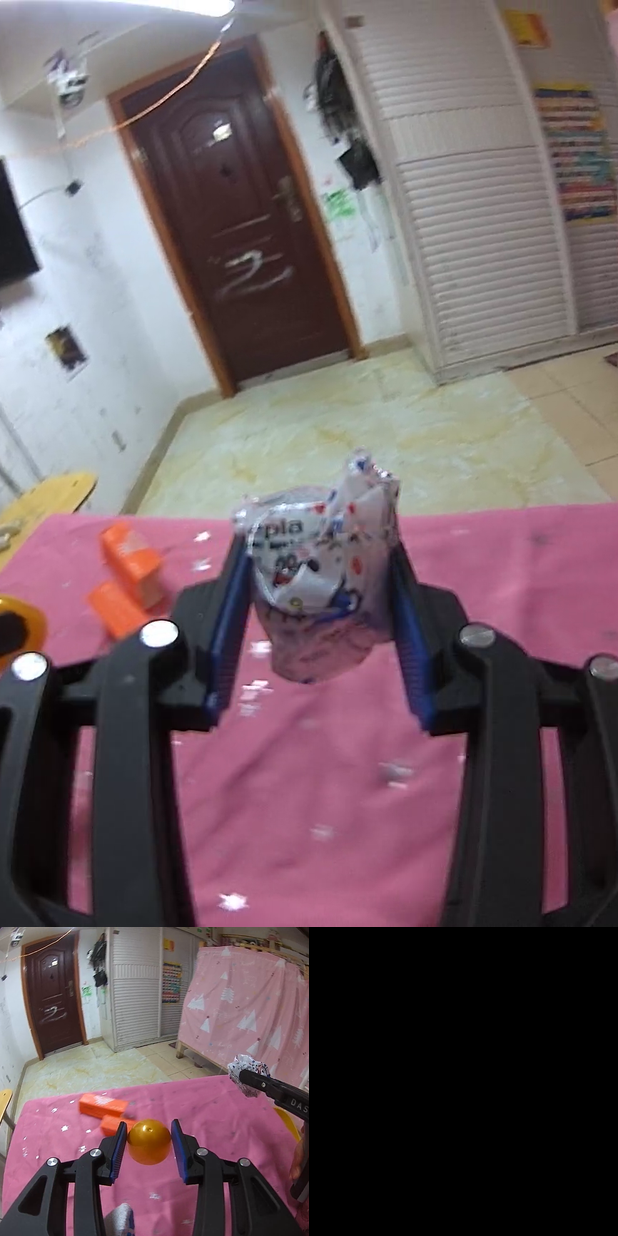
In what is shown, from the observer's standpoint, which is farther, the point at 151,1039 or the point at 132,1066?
the point at 151,1039

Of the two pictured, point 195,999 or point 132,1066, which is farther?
point 132,1066

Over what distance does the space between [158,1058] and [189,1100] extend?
1661mm

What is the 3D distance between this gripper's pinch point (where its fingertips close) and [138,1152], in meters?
0.029

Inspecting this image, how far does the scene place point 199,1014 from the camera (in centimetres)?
142.7

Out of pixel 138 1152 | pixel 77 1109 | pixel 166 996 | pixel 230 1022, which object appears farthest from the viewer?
pixel 166 996

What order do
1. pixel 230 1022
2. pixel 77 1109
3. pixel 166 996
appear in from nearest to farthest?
pixel 77 1109
pixel 230 1022
pixel 166 996

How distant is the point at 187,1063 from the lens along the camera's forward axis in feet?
6.111

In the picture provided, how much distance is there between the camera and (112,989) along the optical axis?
147.3 centimetres

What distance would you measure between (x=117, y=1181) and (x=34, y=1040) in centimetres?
248.0

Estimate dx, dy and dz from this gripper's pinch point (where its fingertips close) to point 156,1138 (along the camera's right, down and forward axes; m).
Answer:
(0.007, 0.001, -0.025)

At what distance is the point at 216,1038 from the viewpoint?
4.431 ft

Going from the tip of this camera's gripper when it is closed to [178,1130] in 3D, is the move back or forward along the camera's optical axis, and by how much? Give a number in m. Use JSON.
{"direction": "back", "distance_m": 0.029}

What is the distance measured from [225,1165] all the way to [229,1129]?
197mm

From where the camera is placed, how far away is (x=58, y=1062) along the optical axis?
1.797m

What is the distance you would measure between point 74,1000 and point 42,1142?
7.654ft

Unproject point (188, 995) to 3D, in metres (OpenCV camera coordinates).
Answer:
(0.406, -1.006, 1.458)

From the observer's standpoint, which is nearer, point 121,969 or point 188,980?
point 121,969

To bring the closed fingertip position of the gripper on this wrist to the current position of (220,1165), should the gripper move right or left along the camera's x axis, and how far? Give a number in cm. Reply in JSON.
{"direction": "right", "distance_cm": 4.0}

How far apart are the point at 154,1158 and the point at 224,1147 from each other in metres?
0.158

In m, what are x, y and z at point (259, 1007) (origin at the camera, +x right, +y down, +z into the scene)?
(0.936, -0.664, 0.922)

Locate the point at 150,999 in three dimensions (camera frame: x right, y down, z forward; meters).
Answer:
(-0.044, -1.155, 1.821)

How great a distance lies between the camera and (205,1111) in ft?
0.862

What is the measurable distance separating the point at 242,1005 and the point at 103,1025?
74.79 inches

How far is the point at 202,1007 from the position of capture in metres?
1.377

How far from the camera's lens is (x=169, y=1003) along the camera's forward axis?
205.4cm

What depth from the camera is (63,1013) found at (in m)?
1.778
